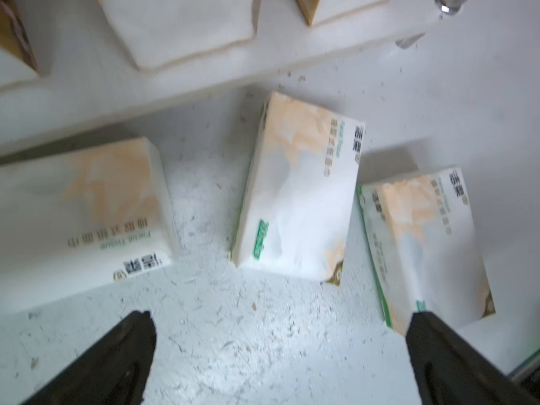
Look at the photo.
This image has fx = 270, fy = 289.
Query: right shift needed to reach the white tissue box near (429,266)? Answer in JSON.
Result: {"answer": true}
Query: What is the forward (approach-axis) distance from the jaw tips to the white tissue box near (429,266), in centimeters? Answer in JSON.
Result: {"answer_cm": 11.1}
